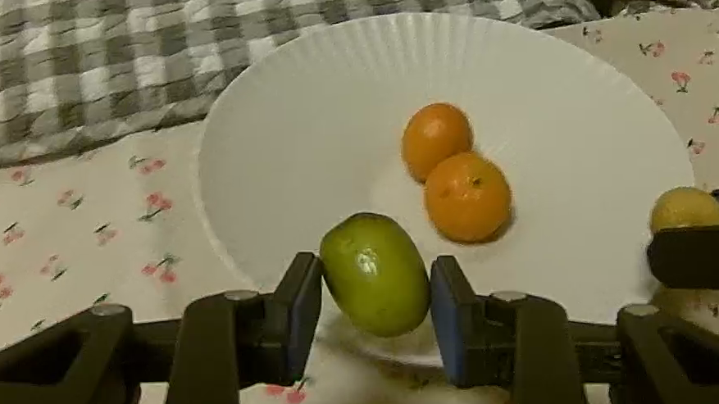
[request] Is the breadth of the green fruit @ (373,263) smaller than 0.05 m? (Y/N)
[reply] Y.
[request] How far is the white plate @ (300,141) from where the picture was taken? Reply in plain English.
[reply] The camera sees the white plate @ (300,141) at a depth of 28.0 cm.
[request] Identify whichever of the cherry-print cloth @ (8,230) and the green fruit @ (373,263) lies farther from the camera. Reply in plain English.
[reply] Of the cherry-print cloth @ (8,230) and the green fruit @ (373,263), the one sitting further away is the cherry-print cloth.
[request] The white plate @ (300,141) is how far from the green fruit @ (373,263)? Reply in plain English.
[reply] The green fruit @ (373,263) and the white plate @ (300,141) are 13.9 cm apart.
